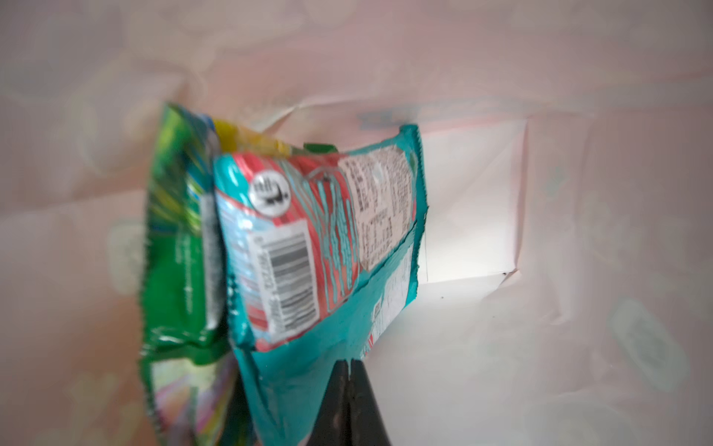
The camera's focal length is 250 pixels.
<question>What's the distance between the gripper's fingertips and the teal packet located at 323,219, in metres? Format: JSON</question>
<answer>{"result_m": 0.056}</answer>
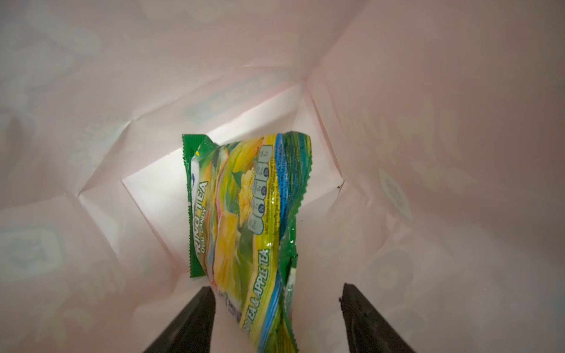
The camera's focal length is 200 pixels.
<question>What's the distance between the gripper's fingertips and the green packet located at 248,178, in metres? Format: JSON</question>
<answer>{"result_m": 0.061}</answer>
